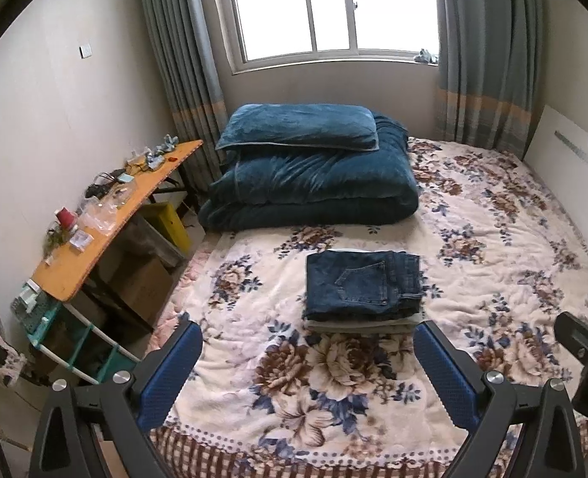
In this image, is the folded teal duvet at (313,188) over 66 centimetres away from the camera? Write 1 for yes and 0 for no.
1
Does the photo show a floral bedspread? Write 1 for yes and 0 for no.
1
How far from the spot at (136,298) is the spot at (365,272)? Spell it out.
one hundred twenty centimetres
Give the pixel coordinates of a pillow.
(300,127)
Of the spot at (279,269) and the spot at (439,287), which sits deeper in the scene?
the spot at (279,269)
